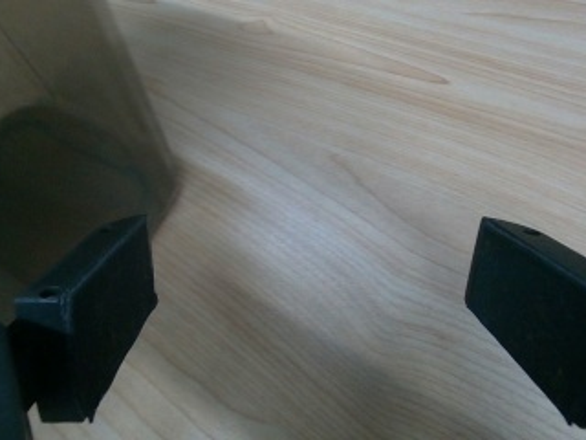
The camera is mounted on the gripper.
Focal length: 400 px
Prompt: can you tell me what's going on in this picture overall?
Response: it's a close view of a pale surface with two black pieces poking in from the left and right edges. a greyish-brown, shadowy object stands at the upper left, with a dark curved shape on it. the area between the black pieces is empty.

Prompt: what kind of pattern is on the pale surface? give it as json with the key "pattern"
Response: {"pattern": "wood grain"}

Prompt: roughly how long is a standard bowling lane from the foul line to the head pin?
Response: it's about 60 feet, or a bit over 18 metres.

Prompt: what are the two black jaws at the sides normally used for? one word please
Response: gripping

Prompt: How far is point (235, 120) beyond point (323, 373) as seen from the camera?
Response: about 2.2 inches

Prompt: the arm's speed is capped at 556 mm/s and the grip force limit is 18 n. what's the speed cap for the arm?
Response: the arm's speed is capped at 556 mm/s.

Prompt: Estimate the camera's range to the point near (0, 156).
Response: about 7.4 inches

